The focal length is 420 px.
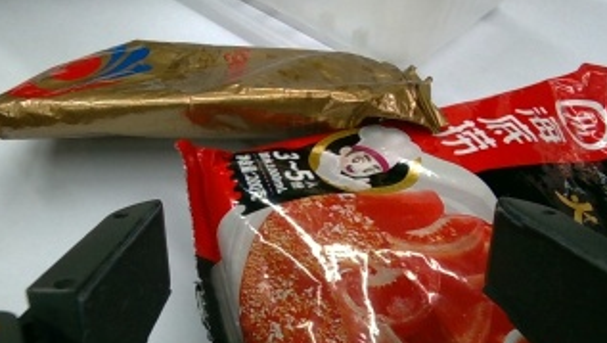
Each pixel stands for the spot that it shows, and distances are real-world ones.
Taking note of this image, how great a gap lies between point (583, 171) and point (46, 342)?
18.4 cm

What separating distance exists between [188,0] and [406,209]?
24.0 cm

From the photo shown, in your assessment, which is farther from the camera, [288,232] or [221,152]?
[221,152]

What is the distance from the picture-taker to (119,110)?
156 millimetres

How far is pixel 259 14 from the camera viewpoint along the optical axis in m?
0.284

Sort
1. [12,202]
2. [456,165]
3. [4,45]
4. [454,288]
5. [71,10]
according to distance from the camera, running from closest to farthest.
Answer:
[454,288] < [456,165] < [12,202] < [4,45] < [71,10]

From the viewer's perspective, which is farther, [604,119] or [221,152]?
[604,119]

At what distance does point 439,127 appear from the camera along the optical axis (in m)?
0.159

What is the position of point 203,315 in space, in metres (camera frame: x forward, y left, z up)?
(0.115, 0.028, -0.041)

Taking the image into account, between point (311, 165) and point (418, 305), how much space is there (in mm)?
59

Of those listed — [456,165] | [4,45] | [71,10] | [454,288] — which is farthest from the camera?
[71,10]

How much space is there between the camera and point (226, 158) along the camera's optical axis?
14.5cm

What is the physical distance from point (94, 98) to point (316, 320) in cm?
11.7

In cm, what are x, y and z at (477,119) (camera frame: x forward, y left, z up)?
(16.7, -6.8, 2.0)

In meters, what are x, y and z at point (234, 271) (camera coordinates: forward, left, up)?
(0.120, 0.020, -0.029)

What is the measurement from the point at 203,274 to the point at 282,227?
28 millimetres

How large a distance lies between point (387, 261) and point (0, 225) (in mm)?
162

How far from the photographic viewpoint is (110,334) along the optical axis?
0.066 m

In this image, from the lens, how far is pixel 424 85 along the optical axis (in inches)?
6.85

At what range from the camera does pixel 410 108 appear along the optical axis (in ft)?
0.521

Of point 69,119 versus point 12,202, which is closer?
point 69,119

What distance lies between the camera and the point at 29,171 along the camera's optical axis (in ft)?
0.625

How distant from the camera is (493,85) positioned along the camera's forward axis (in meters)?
0.240
